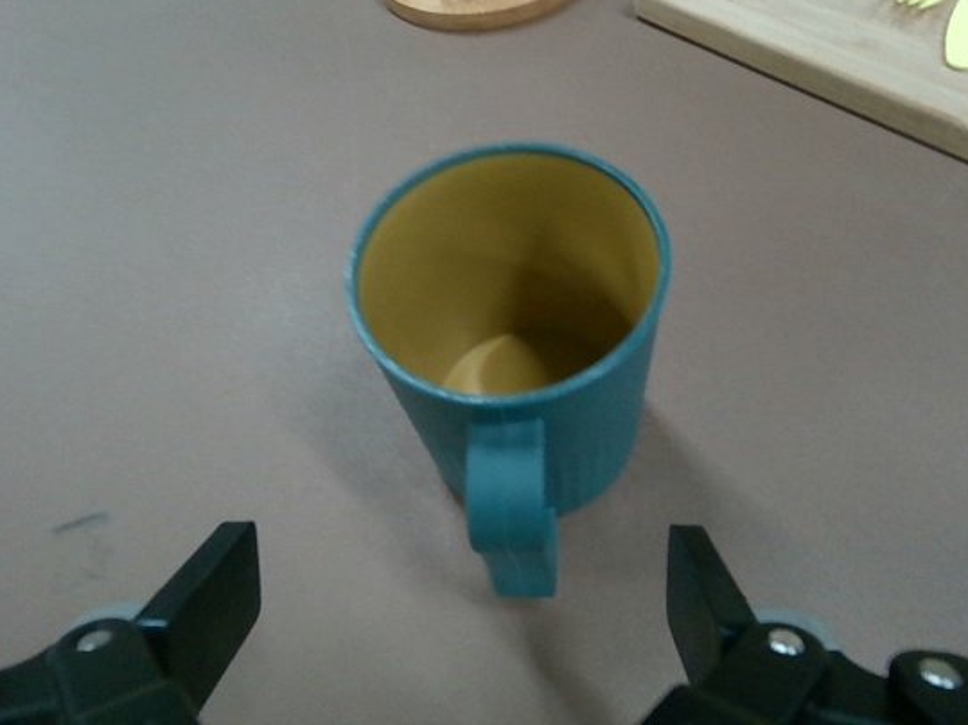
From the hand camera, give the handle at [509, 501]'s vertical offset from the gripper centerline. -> up: 0.7 inches
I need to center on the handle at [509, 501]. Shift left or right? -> right
